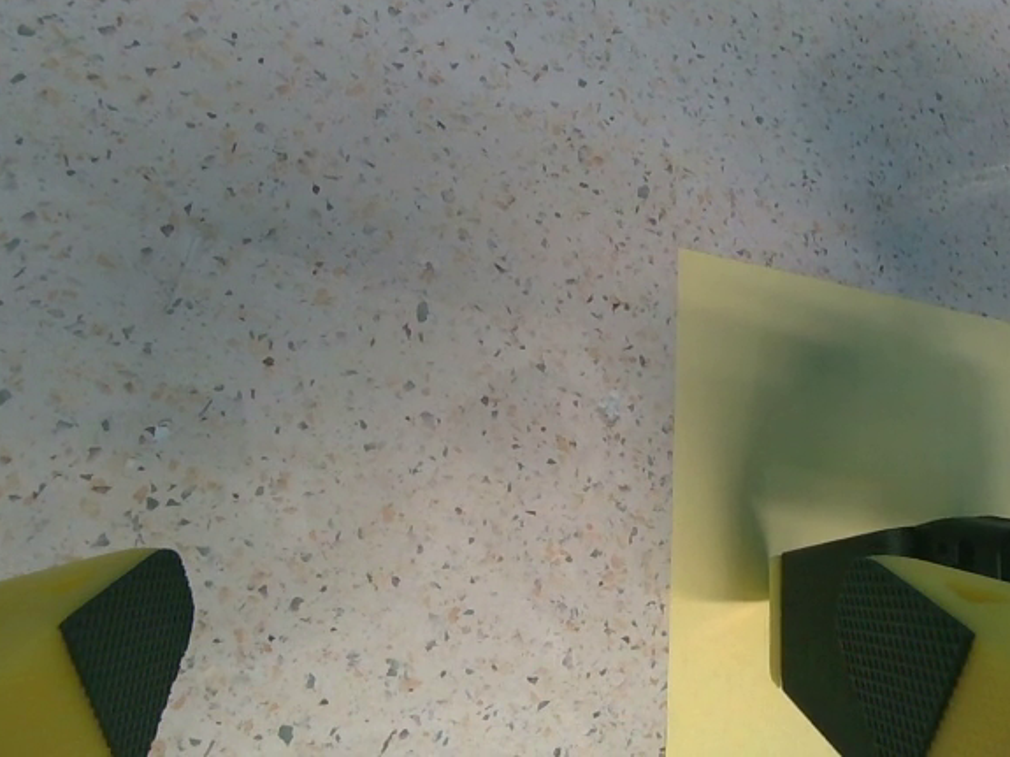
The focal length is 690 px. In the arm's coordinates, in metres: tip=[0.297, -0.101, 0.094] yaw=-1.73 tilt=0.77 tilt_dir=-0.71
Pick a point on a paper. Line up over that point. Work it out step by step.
Paper: pixel (842, 413)
Going straight down, the gripper lands at: (359, 521)
Gap right in the image ≈ 0.173 m
Gap up in the image ≈ 0.031 m
Image right, in the arm's axes = (cos(yaw), sin(yaw)) = (cos(-1.73), sin(-1.73)) = (-0.159, -0.987)
Image up, in the arm's axes = (-sin(yaw), cos(yaw)) = (0.987, -0.159)
Move = gap right * image right + gap up * image up = 0.173 * (-0.159, -0.987) + 0.031 * (0.987, -0.159) = (0.003, -0.176) m
New position = tip + move = (0.297, -0.101) + (0.003, -0.176) = (0.300, -0.277) m
Length of the move = sqrt(0.003^2 + (-0.176)^2) = 0.176 m
Lined up already (within 0.02 m)? 0.176 >= 0.02, so no
